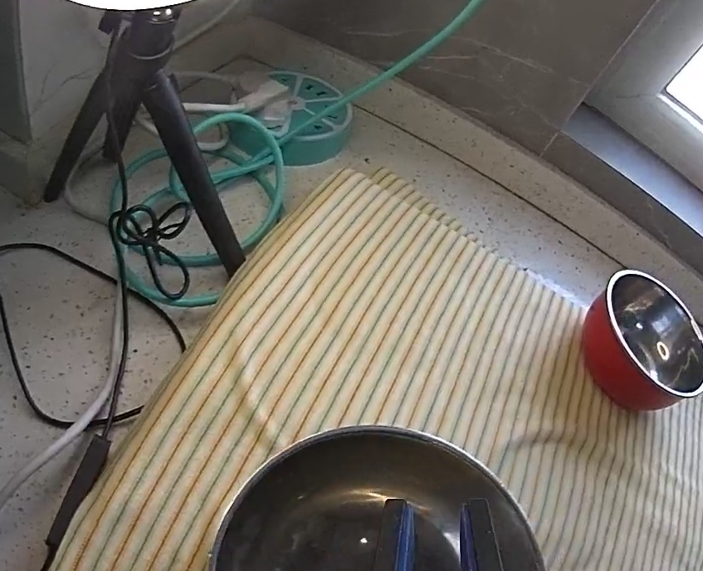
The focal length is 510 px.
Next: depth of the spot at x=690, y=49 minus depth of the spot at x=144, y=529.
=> About 20.9 centimetres.
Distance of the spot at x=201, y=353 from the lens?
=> About 27.8 centimetres.
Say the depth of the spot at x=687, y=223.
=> About 44.7 centimetres.
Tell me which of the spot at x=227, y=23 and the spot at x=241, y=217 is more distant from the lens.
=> The spot at x=227, y=23.
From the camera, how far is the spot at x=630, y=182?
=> About 45.3 centimetres.
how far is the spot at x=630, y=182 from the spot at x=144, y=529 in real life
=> About 50.1 centimetres.
